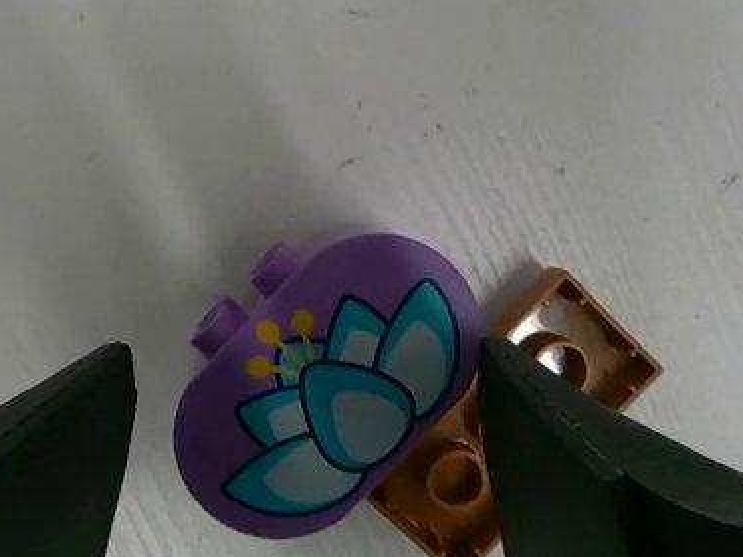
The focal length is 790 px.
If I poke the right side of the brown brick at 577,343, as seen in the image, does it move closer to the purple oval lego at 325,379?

Yes

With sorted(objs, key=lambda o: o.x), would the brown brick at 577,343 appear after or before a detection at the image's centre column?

After

